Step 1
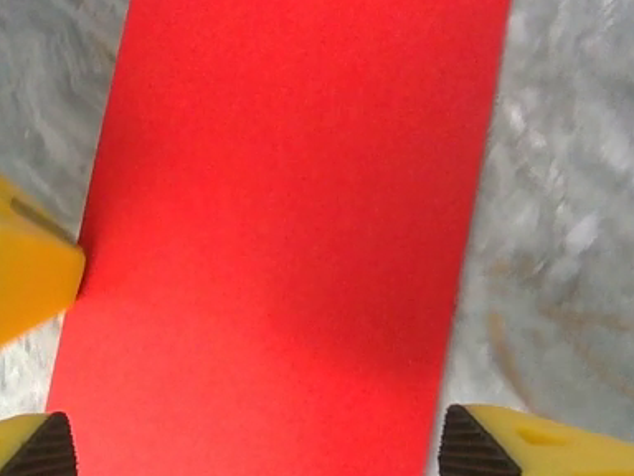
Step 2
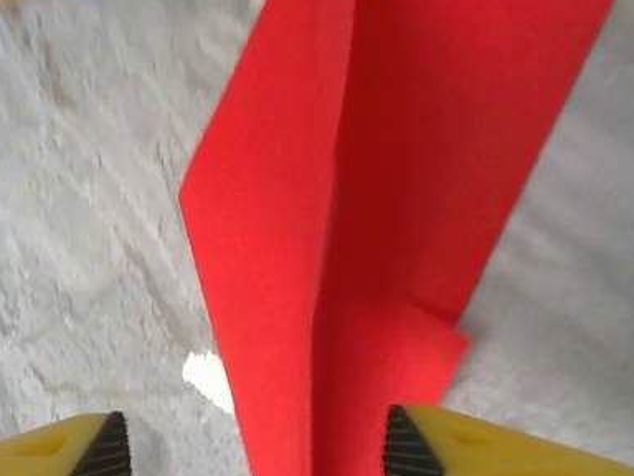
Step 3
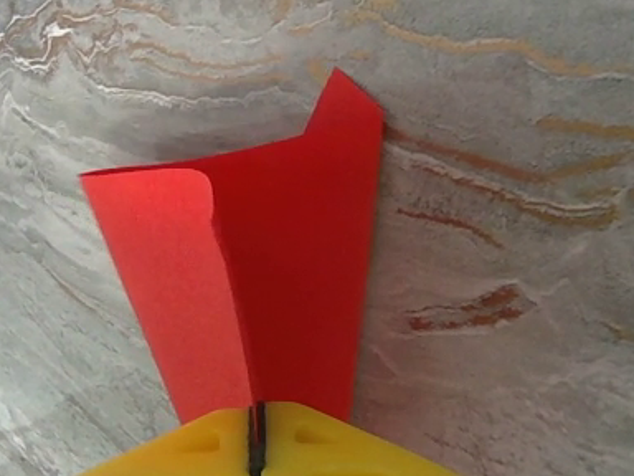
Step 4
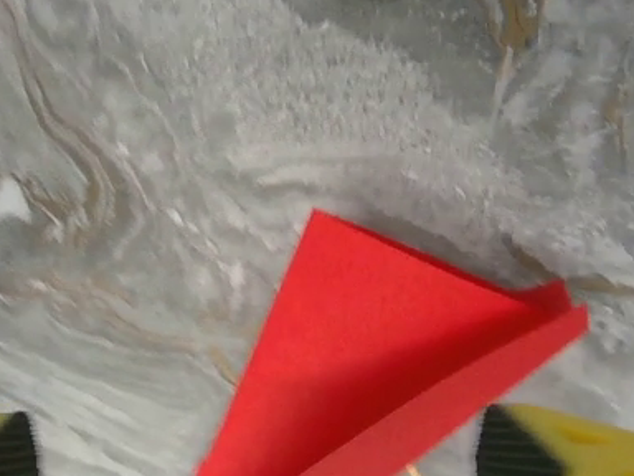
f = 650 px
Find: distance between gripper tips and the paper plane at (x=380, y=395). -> ~106mm
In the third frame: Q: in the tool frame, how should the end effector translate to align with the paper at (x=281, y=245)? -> right by 4mm, then up by 18mm
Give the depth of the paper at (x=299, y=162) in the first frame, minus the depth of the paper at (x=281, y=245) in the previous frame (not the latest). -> 53mm
